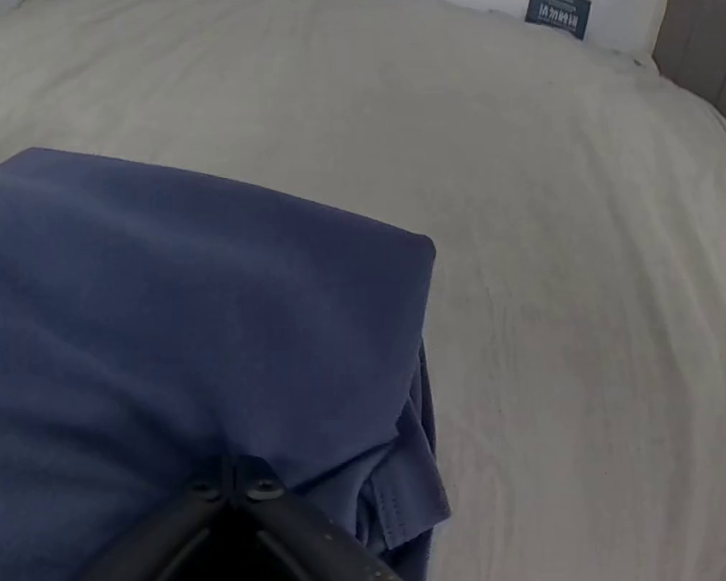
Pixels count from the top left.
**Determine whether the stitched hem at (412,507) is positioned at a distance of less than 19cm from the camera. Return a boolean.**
true

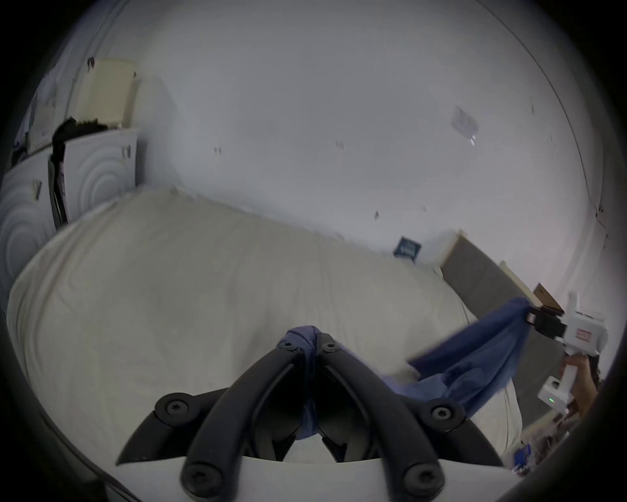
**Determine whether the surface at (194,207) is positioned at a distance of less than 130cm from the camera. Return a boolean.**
true

